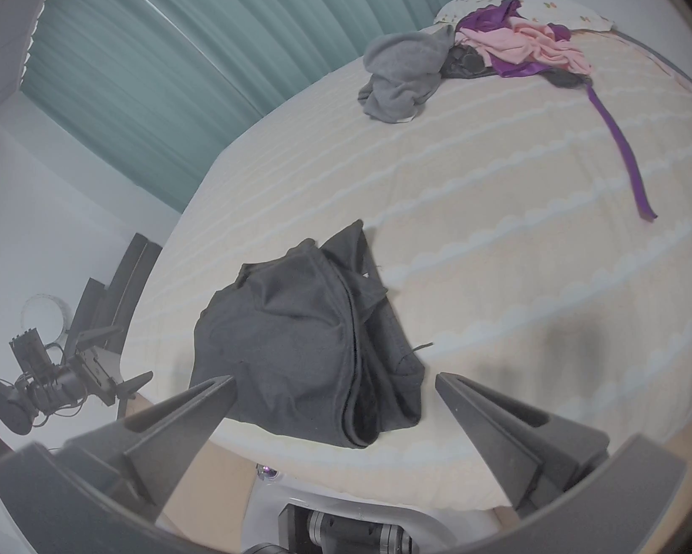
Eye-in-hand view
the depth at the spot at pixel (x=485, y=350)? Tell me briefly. The camera is 14.1 cm from the spot at pixel (x=485, y=350).
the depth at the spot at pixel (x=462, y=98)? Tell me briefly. The camera is 27.5 cm from the spot at pixel (x=462, y=98).
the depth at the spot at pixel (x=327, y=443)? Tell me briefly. The camera is 15.2 cm from the spot at pixel (x=327, y=443).
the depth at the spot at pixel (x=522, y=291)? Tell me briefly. The camera is 14.3 cm from the spot at pixel (x=522, y=291).
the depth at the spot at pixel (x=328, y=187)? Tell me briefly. The camera is 32.7 cm from the spot at pixel (x=328, y=187).
